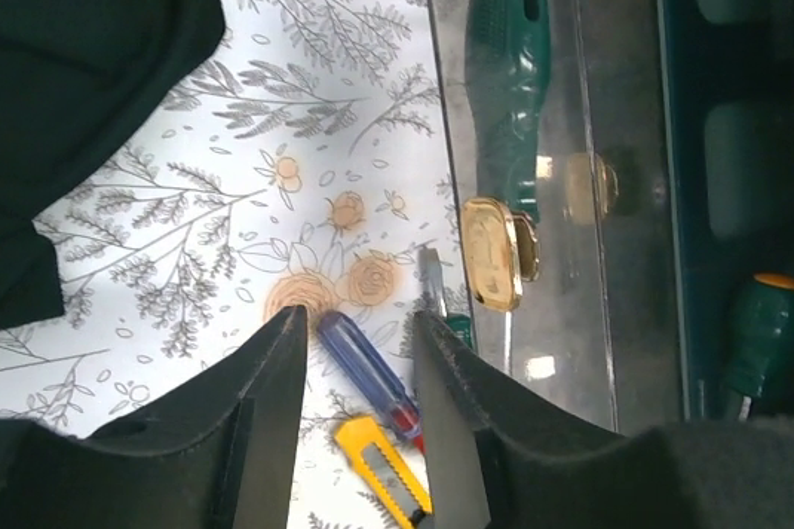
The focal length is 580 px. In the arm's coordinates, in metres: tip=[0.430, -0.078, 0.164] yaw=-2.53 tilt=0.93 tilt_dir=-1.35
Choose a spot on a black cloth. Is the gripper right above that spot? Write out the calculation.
Black cloth: at (57, 8)
Where the gripper would land: (225, 277)
Error right in the picture ≈ -0.070 m
Error up in the picture ≈ 0.103 m
Picture right, in the arm's axes = (cos(yaw), sin(yaw)) = (cos(-2.53), sin(-2.53)) = (-0.819, -0.574)
Picture up, in the arm's axes = (-sin(yaw), cos(yaw)) = (0.574, -0.819)
Move = error right · picture right + error up · picture up = -0.070 · (-0.819, -0.574) + 0.103 · (0.574, -0.819) = (0.116, -0.044) m
Target = tip + move = (0.430, -0.078) + (0.116, -0.044) = (0.546, -0.122) m
Distance to move = √(0.116² + (-0.044)²) = 0.124 m
Lined up (within 0.02 m)? 0.124 ≥ 0.02, so no
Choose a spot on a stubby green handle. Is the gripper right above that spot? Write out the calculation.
Stubby green handle: at (509, 20)
Where the gripper would land: (225, 277)
Error right in the picture ≈ 0.071 m
Error up in the picture ≈ 0.096 m
Picture right, in the arm's axes = (cos(yaw), sin(yaw)) = (cos(-2.53), sin(-2.53)) = (-0.819, -0.574)
Picture up, in the arm's axes = (-sin(yaw), cos(yaw)) = (0.574, -0.819)
Move = error right · picture right + error up · picture up = 0.071 · (-0.819, -0.574) + 0.096 · (0.574, -0.819) = (-0.003, -0.119) m
Target = tip + move = (0.430, -0.078) + (-0.003, -0.119) = (0.427, -0.197) m
Distance to move = √((-0.003)² + (-0.119)²) = 0.119 m
Lined up (within 0.02 m)? 0.119 ≥ 0.02, so no
